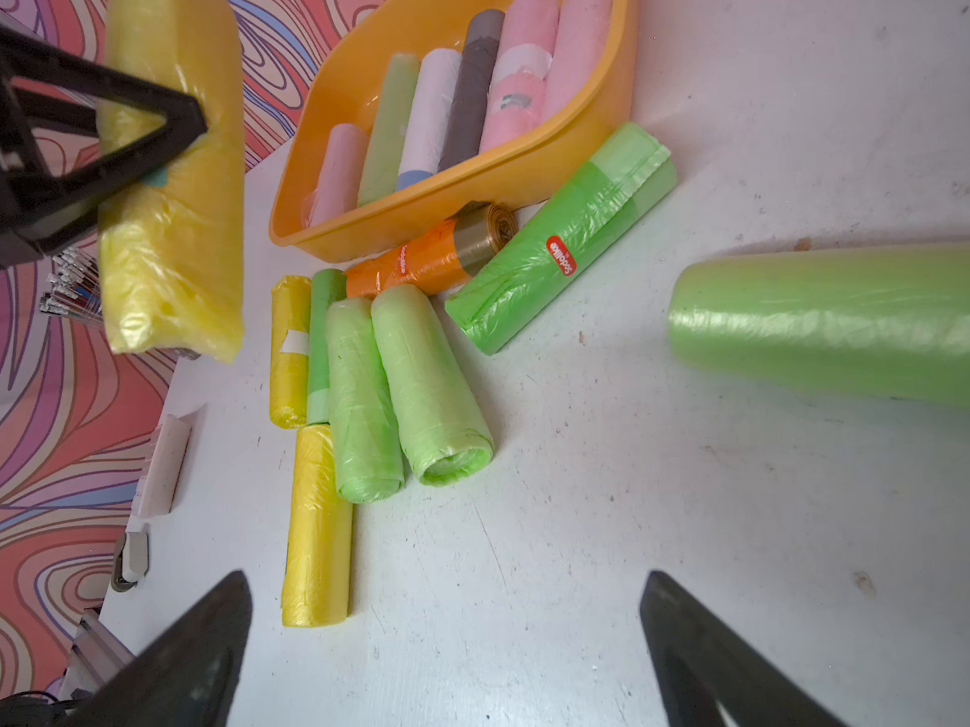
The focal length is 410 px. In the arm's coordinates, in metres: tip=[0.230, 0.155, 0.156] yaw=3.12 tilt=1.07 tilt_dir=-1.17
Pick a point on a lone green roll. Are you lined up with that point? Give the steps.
Lone green roll: at (863, 326)
Where the gripper would land if it went straight down: (626, 589)
Gap right in the image ≈ 0.107 m
Gap up in the image ≈ 0.080 m
Image right, in the arm's axes = (cos(yaw), sin(yaw)) = (cos(3.12), sin(3.12)) = (-1.000, 0.022)
Image up, in the arm's axes = (-sin(yaw), cos(yaw)) = (-0.022, -1.000)
Move = gap right · image right + gap up · image up = 0.107 · (-1.000, 0.022) + 0.080 · (-0.022, -1.000) = (-0.109, -0.078) m
Target = tip + move = (0.230, 0.155) + (-0.109, -0.078) = (0.121, 0.077) m
Distance to move = √((-0.109)² + (-0.078)²) = 0.134 m
Lined up (within 0.02 m)? 0.134 ≥ 0.02, so no
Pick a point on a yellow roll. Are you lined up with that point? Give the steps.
Yellow roll: at (170, 218)
Where the gripper would land if it went straight down: (626, 589)
Gap right in the image ≈ -0.120 m
Gap up in the image ≈ 0.137 m
Image right, in the arm's axes = (cos(yaw), sin(yaw)) = (cos(3.12), sin(3.12)) = (-1.000, 0.022)
Image up, in the arm's axes = (-sin(yaw), cos(yaw)) = (-0.022, -1.000)
Move = gap right · image right + gap up · image up = -0.120 · (-1.000, 0.022) + 0.137 · (-0.022, -1.000) = (0.117, -0.140) m
Target = tip + move = (0.230, 0.155) + (0.117, -0.140) = (0.347, 0.015) m
Distance to move = √(0.117² + (-0.140)²) = 0.182 m
Lined up (within 0.02 m)? 0.182 ≥ 0.02, so no
